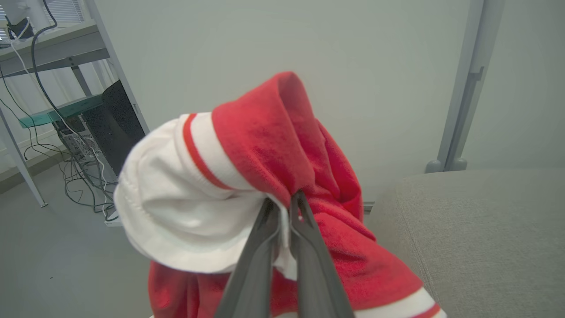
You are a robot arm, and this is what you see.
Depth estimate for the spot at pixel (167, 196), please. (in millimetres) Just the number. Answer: 78
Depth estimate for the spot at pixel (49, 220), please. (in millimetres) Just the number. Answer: 1134
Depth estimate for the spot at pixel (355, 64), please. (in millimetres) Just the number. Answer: 575
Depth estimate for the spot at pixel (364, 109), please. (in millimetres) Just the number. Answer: 633
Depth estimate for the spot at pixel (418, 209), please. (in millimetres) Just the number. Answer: 362
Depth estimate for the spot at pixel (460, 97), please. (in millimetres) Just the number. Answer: 579
